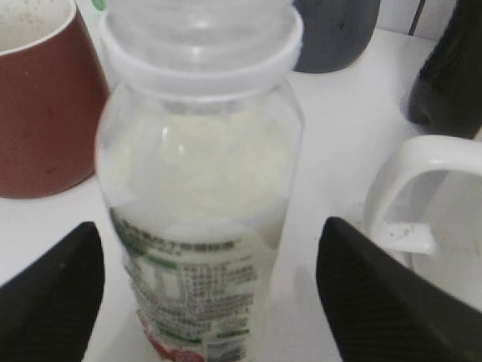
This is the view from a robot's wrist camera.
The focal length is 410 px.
(1) You're trying to reach the white mug. Move left or right? Tell me briefly.
Solution: Going by the photo, right.
(2) How far across, left or right, is the bottle at (445, 99) from the jaws? Roughly is fine. Tell me briefly.
Solution: Estimate: 13 cm right.
(3) What is the depth value of the white mug? Roughly is fine. Tell me briefly.
Solution: I'd say 16 cm.
